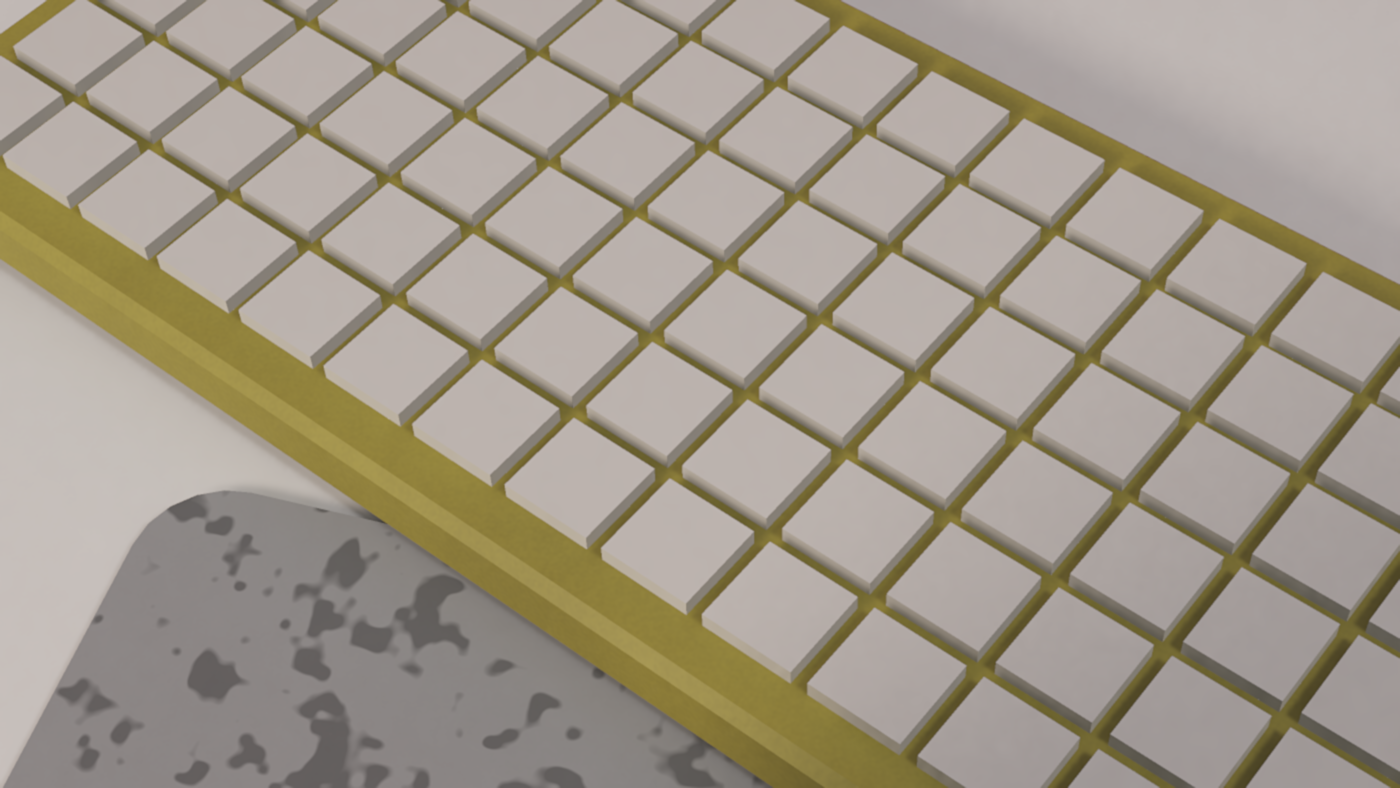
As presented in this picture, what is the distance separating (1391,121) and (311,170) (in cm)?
19.1

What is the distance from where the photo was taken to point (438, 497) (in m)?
0.363

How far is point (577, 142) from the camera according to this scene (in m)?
0.404

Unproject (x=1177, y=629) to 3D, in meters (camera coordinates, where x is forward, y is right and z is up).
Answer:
(0.344, 0.069, -0.034)

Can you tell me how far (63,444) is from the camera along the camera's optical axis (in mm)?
392

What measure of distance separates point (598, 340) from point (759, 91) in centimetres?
6.3

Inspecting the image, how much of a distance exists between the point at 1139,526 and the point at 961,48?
0.409ft

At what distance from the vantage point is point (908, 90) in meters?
0.414

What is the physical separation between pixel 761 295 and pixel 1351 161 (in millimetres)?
115

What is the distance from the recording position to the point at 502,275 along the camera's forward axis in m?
0.386

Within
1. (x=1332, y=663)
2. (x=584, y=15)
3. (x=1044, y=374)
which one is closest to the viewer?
(x=1332, y=663)

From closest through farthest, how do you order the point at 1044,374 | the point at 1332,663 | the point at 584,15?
the point at 1332,663 → the point at 1044,374 → the point at 584,15

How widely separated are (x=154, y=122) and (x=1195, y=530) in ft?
0.617

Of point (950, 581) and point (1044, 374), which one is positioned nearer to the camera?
point (950, 581)

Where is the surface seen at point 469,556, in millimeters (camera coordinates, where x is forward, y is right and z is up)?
(362, -35, -25)

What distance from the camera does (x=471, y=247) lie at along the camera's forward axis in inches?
15.37

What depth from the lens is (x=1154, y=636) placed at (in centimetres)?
34.4

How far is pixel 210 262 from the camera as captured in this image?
390 mm

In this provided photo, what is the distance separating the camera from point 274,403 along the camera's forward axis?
1.234 feet

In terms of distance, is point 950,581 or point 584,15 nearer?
point 950,581

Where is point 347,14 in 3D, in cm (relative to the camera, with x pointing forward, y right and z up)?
(42.6, -6.3, 6.7)
